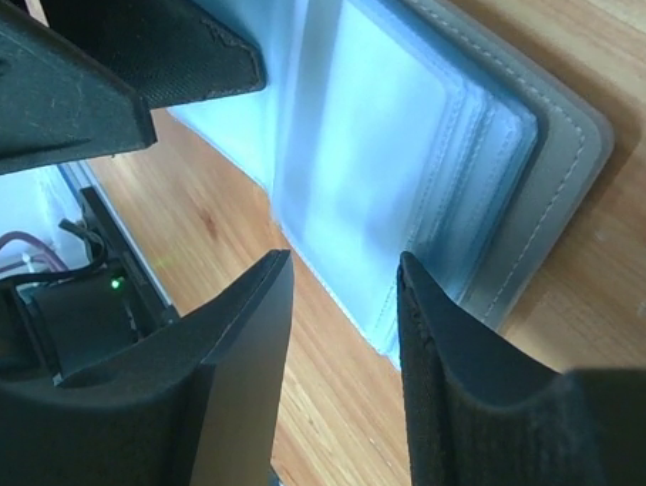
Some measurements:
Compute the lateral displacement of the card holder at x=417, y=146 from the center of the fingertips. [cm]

That's 1.8 centimeters right.

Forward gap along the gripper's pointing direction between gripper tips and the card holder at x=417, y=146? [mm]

Something like 13 millimeters.

